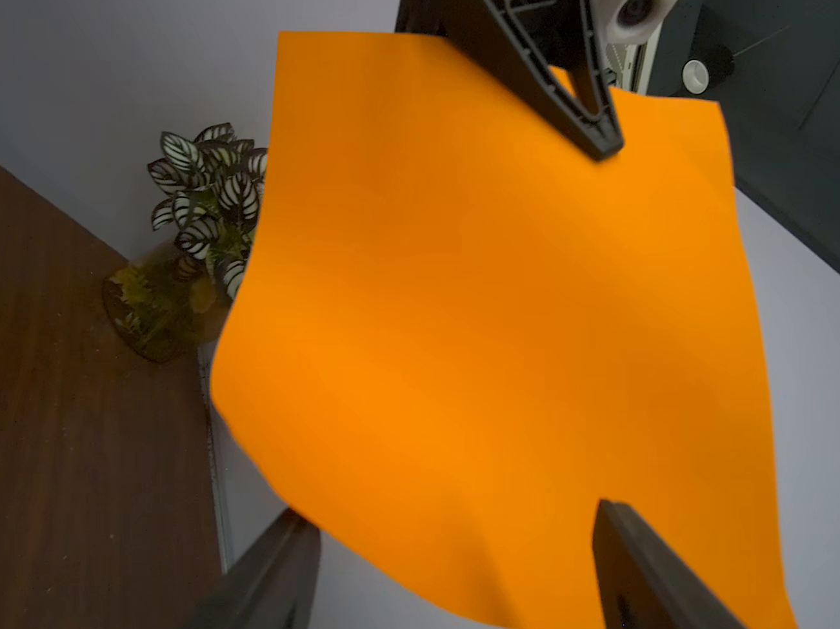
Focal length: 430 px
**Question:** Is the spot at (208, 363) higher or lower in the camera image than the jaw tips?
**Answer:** higher

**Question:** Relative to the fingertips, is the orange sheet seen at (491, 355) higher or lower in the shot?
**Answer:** higher

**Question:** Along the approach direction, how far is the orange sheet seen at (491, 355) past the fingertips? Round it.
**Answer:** 6 centimetres

